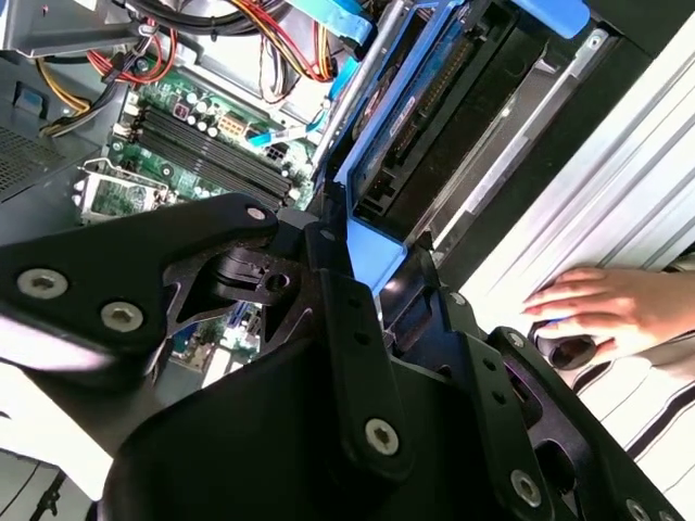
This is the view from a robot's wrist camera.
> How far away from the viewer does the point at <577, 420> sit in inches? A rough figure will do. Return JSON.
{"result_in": 4}
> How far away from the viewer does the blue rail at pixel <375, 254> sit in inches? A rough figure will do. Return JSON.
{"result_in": 6}
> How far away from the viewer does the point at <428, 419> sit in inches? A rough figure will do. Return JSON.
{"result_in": 3}
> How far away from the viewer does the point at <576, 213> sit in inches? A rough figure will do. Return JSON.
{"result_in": 16}
